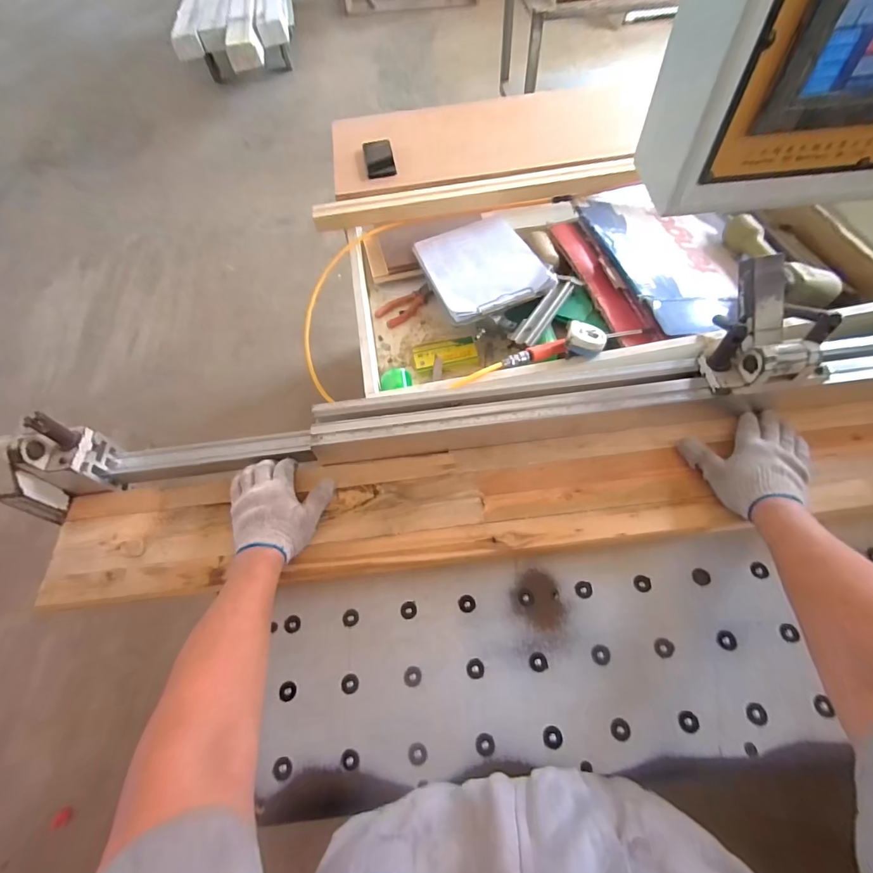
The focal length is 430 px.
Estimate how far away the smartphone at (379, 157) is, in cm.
110.7
